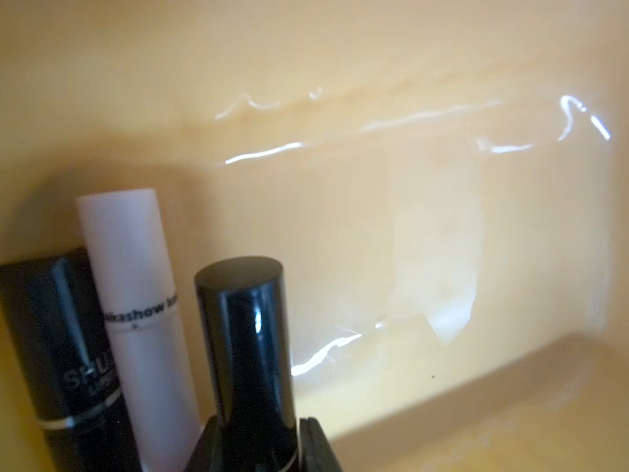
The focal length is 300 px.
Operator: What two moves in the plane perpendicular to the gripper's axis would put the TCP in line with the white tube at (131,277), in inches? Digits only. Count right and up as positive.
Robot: (-1.4, +2.0)
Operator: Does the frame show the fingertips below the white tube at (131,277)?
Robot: yes
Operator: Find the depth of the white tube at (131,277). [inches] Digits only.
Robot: 2.9
